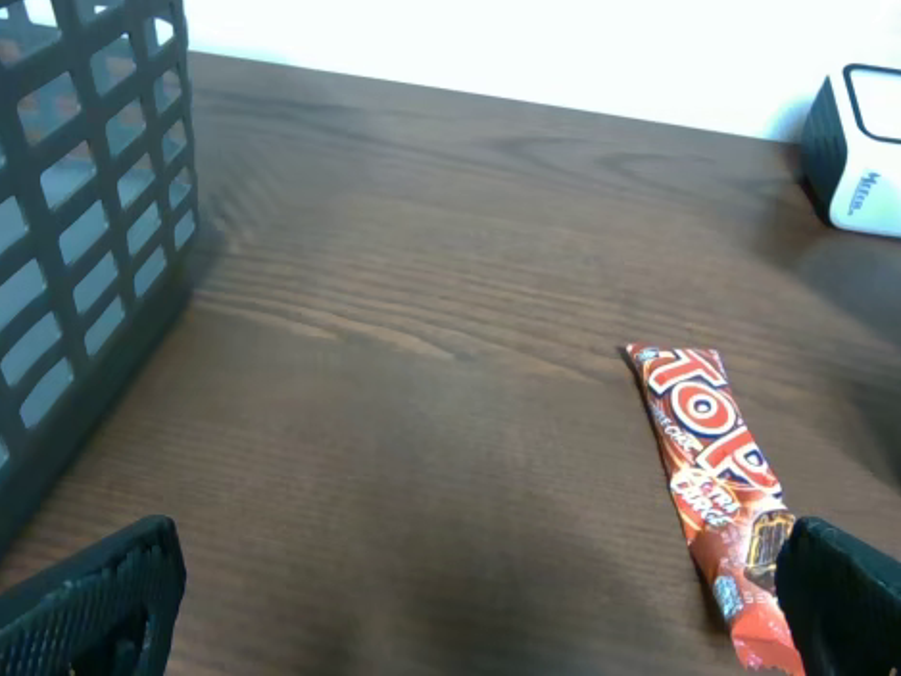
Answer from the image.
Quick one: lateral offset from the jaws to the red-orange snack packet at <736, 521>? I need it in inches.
4.1 inches right.
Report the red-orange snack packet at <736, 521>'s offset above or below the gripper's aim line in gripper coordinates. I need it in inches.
4.0 inches down.
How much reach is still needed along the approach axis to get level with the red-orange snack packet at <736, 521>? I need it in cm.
Approximately 11.6 centimeters.
